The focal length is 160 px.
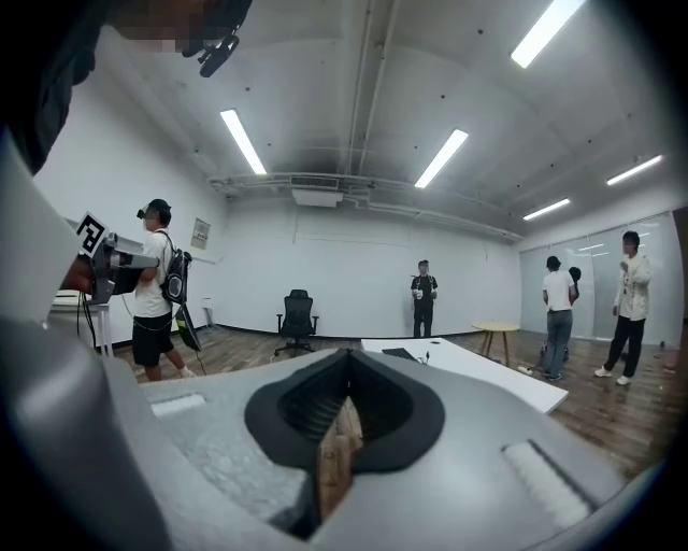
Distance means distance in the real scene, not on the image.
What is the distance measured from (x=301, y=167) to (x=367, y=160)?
122.8 centimetres

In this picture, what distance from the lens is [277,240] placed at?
3148 mm

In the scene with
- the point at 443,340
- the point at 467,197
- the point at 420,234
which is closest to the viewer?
the point at 443,340

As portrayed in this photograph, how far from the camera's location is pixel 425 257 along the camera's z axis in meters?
3.371

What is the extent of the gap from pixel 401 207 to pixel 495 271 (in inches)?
122.68

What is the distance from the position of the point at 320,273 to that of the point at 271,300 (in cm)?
113.3

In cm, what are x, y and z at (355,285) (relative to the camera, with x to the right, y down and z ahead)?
(7.6, 20.3, 320.2)

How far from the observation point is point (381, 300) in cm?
321.4

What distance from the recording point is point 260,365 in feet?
5.696

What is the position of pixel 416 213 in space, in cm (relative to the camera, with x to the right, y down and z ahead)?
(129.3, -122.9, 301.2)

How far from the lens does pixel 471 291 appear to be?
11.071 feet

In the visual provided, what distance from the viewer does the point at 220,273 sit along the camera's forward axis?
117.20 inches

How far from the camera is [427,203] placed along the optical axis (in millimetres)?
3339

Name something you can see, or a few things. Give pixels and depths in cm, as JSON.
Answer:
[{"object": "ceiling strip lights", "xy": [246, 141], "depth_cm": 142.4}]

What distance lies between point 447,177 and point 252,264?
178.67 inches

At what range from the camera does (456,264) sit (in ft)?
11.204

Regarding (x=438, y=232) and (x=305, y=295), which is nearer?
(x=305, y=295)

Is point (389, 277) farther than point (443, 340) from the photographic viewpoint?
Yes
